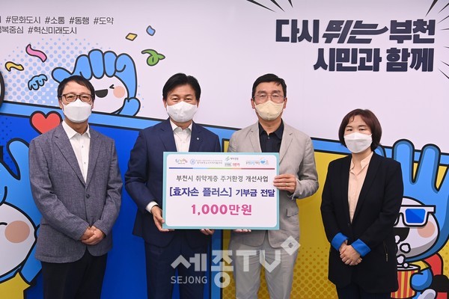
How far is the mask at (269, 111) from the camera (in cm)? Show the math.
Edge pixels: (254, 108), (283, 108)
Actual size ≈ 14.6 cm
Apparent size = 283 - 254 = 29 px
Focal length ≈ 420 px
Distance from the camera = focal length * actual size / apparent size = 420 * 14.6 / 29 = 211.4 cm
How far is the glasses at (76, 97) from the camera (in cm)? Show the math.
Edge pixels: (62, 97), (93, 98)
Actual size ≈ 15.5 cm
Apparent size = sqrt((93 - 62)^2 + (98 - 97)^2) = 31 px
Distance from the camera = focal length * actual size / apparent size = 420 * 15.5 / 31 = 210.0 cm
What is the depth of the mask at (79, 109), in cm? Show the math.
Edge pixels: (62, 110), (91, 110)
Actual size ≈ 14.3 cm
Apparent size = 91 - 62 = 29 px
Distance from the camera = focal length * actual size / apparent size = 420 * 14.3 / 29 = 207.1 cm
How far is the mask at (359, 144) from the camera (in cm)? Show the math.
Edge pixels: (344, 142), (372, 142)
Actual size ≈ 13.8 cm
Apparent size = 372 - 344 = 28 px
Distance from the camera = focal length * actual size / apparent size = 420 * 13.8 / 28 = 207.0 cm
